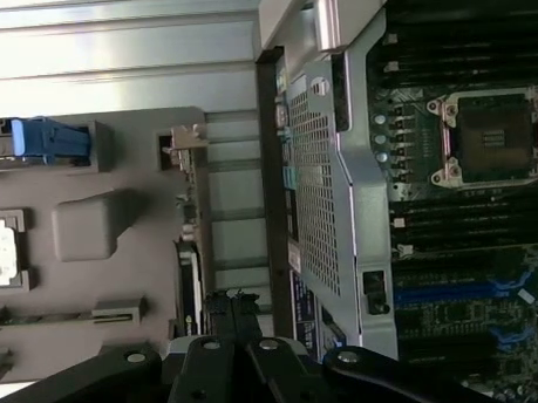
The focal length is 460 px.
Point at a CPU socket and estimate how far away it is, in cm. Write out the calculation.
Location: (494, 130)
Edge pixels: (489, 90), (495, 185)
Size in pixels = √((495 − 489)² + (185 − 90)²) = 95 px
Actual size ≈ 7.3 cm
Distance from the camera = focal length × actual size / size in pixels = 460 × 7.3 / 95 = 35.3 cm
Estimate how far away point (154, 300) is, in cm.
36.7
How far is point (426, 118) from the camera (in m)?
0.35
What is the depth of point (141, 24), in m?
0.37
